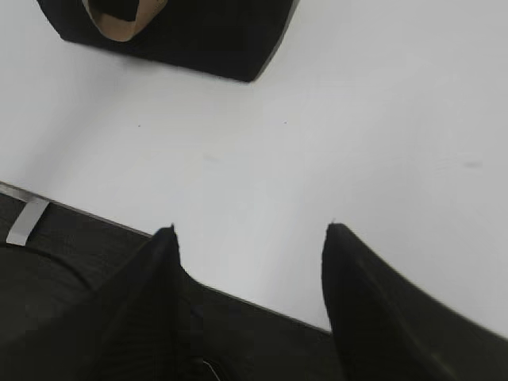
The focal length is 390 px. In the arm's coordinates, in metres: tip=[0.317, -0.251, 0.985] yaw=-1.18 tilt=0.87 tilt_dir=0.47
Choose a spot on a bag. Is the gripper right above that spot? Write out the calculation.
Bag: pixel (206, 36)
Where the gripper would land: (272, 319)
Gap right in the picture ≈ -0.051 m
Gap up in the picture ≈ 0.248 m
Picture right, in the arm's axes = (cos(yaw), sin(yaw)) = (cos(-1.18), sin(-1.18)) = (0.381, -0.925)
Picture up, in the arm's axes = (-sin(yaw), cos(yaw)) = (0.925, 0.381)
Move = gap right × picture right + gap up × picture up = -0.051 × (0.381, -0.925) + 0.248 × (0.925, 0.381) = (0.210, 0.142) m
Target = tip + move = (0.317, -0.251) + (0.210, 0.142) = (0.527, -0.109) m
Distance to move = √(0.210² + 0.142²) = 0.254 m
Lined up (within 0.02 m)? 0.254 ≥ 0.02, so no
